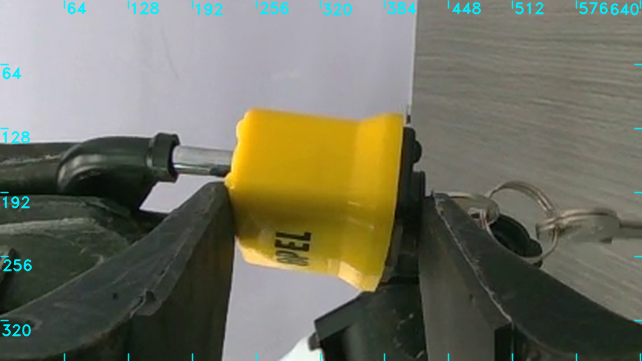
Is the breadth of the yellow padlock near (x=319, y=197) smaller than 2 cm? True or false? false
